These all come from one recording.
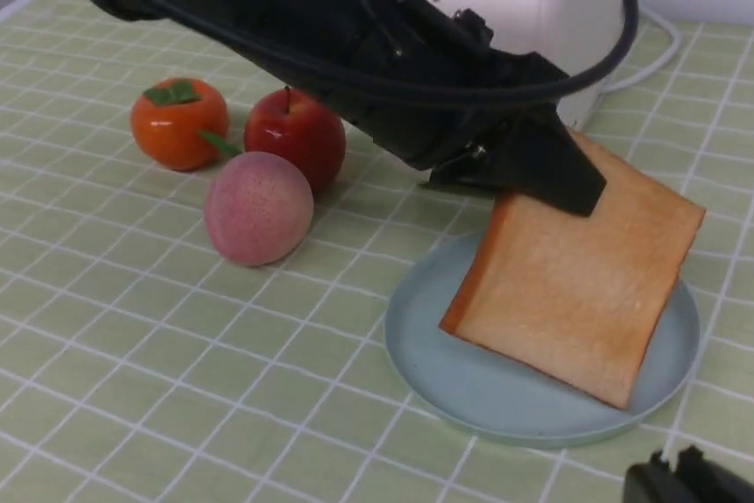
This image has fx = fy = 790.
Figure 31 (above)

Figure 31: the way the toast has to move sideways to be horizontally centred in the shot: left.
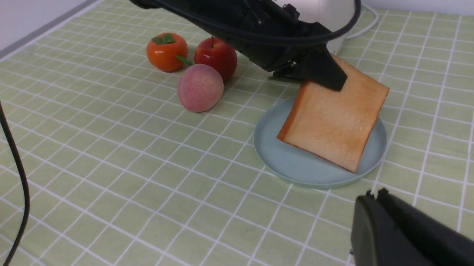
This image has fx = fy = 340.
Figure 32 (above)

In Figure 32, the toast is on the right.
